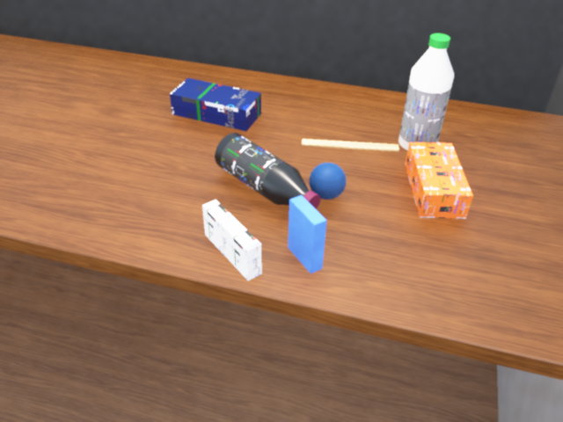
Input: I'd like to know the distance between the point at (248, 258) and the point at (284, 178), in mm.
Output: 157
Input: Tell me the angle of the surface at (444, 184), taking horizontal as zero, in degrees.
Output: 0
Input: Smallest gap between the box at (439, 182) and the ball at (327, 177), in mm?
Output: 109
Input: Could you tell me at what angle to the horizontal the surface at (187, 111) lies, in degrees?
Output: 90
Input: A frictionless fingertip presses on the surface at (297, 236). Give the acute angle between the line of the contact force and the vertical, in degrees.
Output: 90
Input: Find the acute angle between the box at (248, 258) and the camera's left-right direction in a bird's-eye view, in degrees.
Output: 53
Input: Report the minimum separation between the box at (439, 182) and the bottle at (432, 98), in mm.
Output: 35
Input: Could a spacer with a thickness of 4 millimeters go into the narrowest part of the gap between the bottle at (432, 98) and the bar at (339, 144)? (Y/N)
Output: Y
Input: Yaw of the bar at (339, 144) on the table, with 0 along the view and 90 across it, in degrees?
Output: 86
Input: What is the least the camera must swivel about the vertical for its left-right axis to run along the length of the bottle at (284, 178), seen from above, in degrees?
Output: 46
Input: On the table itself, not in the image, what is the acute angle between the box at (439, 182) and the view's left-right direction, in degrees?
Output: 89
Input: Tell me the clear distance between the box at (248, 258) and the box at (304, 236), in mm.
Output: 56
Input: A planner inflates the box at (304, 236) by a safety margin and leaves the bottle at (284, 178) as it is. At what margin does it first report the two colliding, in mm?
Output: 40
